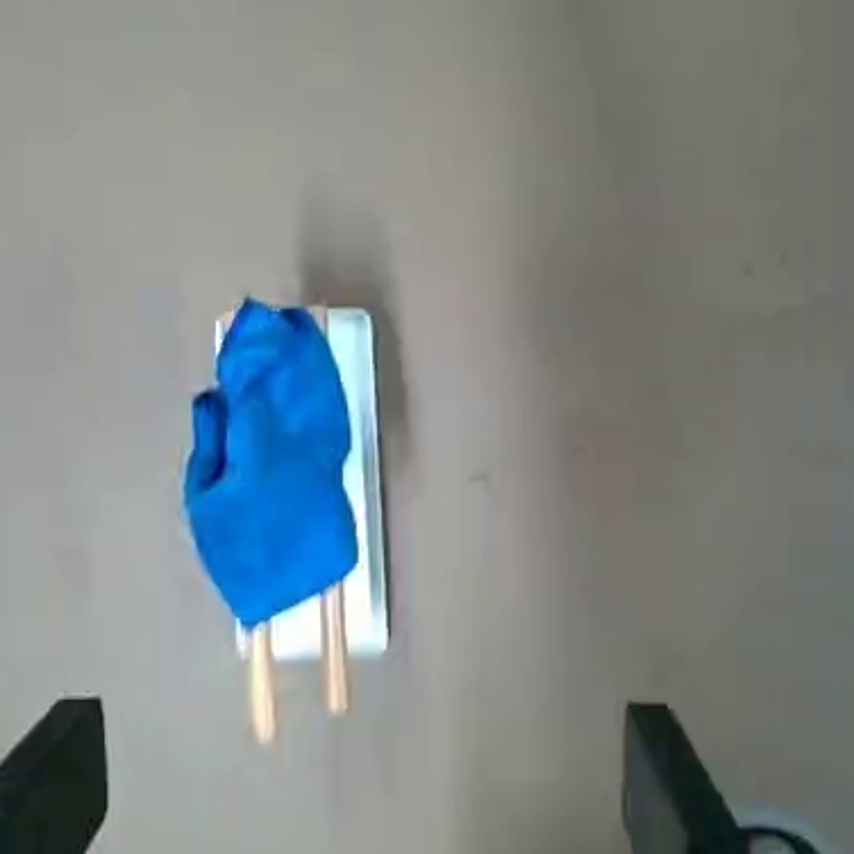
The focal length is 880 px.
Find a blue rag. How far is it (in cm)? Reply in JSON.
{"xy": [269, 509], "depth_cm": 44.3}
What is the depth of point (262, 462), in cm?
44.0
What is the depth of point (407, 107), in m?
0.594
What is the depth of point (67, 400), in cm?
61.3
